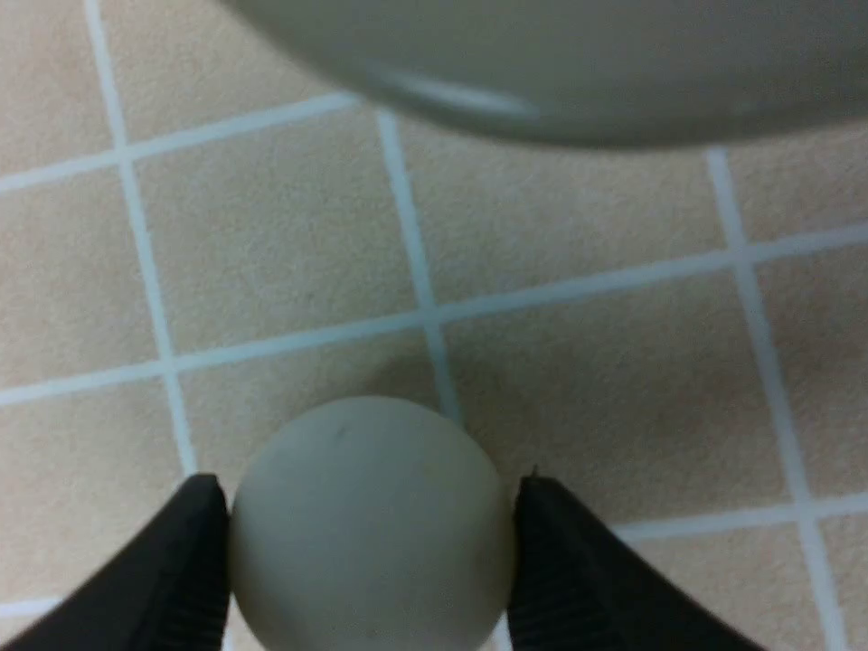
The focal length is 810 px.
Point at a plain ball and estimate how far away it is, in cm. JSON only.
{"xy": [373, 550], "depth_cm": 9.8}
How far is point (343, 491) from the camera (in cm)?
10.1
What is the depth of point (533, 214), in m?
0.129
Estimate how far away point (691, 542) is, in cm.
12.4
